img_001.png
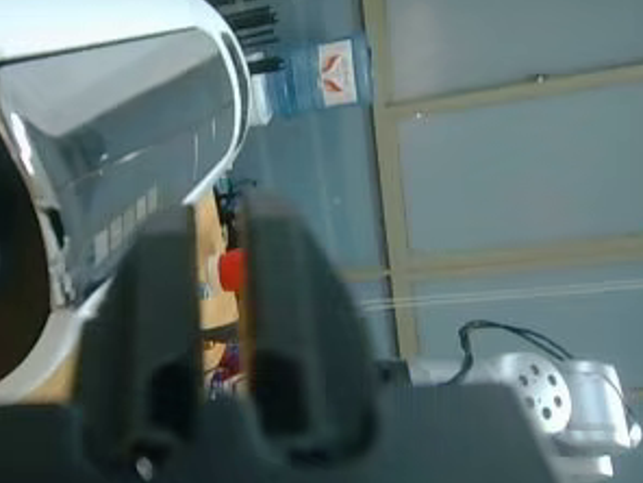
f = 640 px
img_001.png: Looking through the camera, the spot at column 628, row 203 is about 2.45 m away.
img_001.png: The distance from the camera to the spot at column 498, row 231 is 2.51 m.
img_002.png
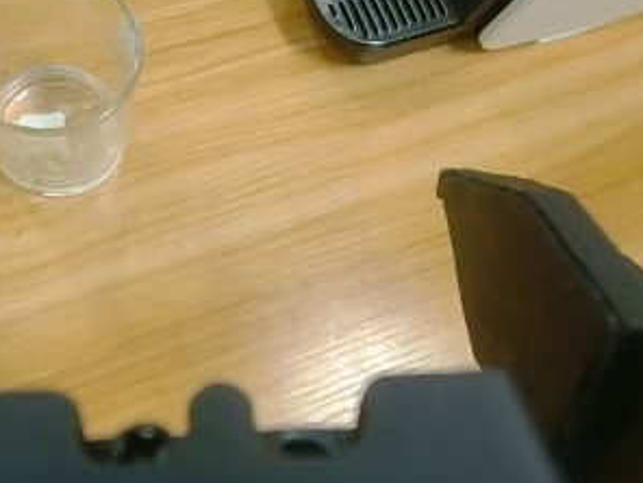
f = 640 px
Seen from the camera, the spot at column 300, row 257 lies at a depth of 0.33 m.
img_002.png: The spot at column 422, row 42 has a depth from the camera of 0.37 m.
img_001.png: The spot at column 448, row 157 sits 2.43 m from the camera.
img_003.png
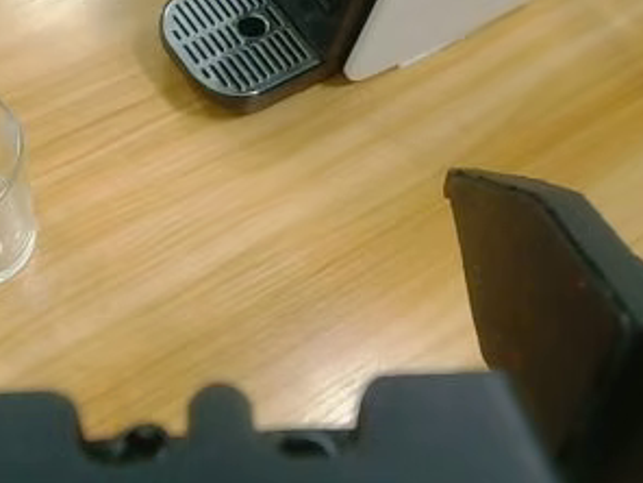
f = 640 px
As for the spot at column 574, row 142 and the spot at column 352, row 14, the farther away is the spot at column 574, row 142.
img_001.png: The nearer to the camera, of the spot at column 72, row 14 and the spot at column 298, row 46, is the spot at column 72, row 14.
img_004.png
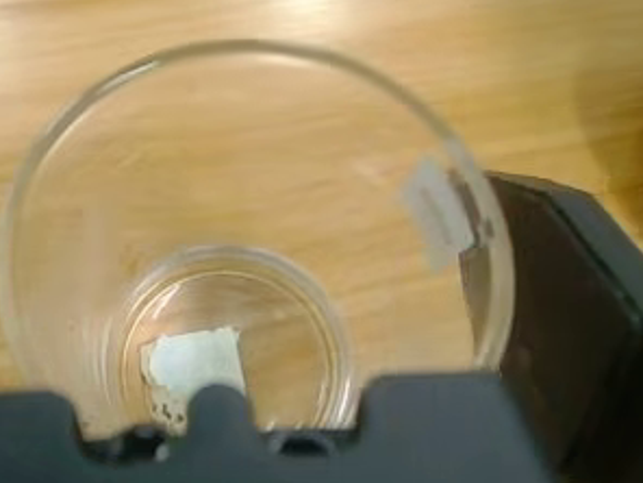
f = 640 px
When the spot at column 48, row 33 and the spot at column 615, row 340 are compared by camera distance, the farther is the spot at column 48, row 33.
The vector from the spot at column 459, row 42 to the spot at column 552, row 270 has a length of 0.14 m.
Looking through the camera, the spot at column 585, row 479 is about 0.10 m away.
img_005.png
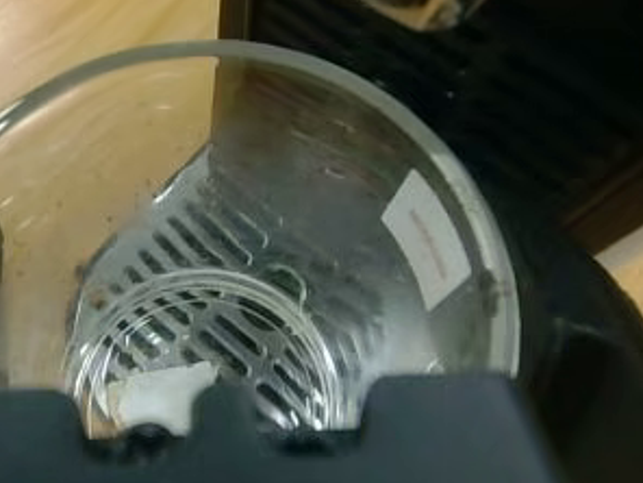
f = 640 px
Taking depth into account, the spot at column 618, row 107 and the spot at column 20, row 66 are 0.18 m apart.
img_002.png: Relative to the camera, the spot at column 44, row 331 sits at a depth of 0.27 m.
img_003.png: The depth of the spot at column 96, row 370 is 0.30 m.
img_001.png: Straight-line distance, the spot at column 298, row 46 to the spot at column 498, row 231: 0.99 m.
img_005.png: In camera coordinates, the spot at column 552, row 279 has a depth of 0.10 m.
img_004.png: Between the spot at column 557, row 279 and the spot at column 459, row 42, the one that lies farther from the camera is the spot at column 459, row 42.
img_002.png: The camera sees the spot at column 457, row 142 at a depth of 0.38 m.
